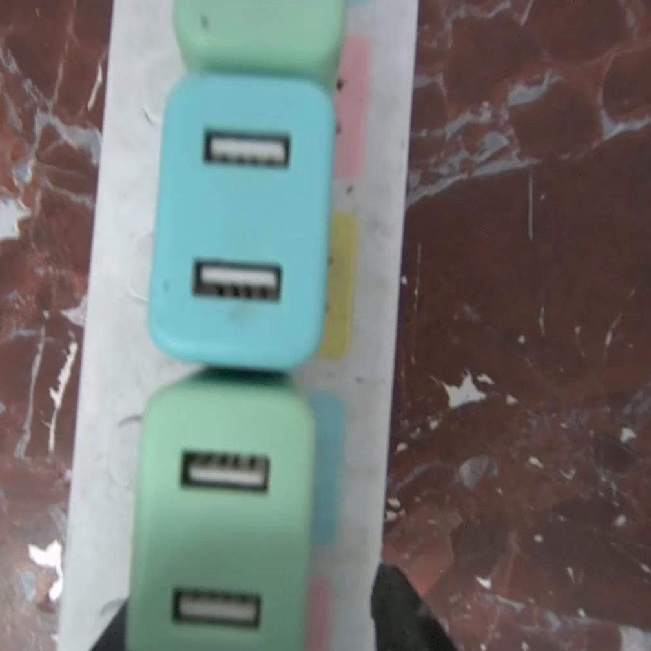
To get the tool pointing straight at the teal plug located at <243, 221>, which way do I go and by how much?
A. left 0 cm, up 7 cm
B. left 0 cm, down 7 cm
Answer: A
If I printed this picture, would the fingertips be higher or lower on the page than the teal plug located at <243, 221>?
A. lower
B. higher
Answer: A
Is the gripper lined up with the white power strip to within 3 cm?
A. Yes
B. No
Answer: B
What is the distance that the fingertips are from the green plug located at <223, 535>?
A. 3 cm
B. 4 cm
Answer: B
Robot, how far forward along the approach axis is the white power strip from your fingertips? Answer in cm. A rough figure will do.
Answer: 3 cm
